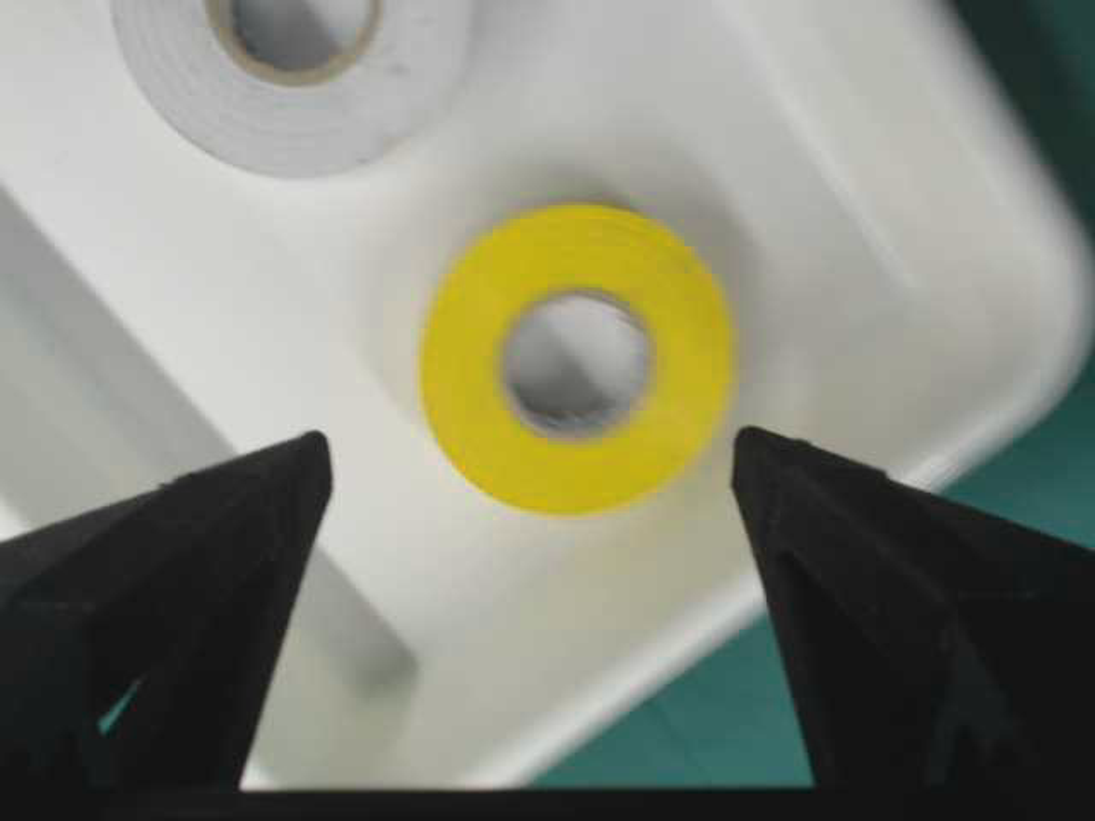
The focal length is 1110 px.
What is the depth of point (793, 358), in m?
0.280
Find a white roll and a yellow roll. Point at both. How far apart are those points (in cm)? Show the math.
White roll: at (313, 120), depth ~ 24.2 cm
Yellow roll: at (565, 248), depth ~ 25.3 cm
Offset across the image ~ 6.1 cm
Depth offset = 25.3 - 24.2 = 1.1 cm
Distance = sqrt(offset across the image**2 + depth offset**2) = sqrt(6.1**2 + 1.1**2) = 6.2 cm
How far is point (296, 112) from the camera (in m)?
0.241
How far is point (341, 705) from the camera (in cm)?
28.6
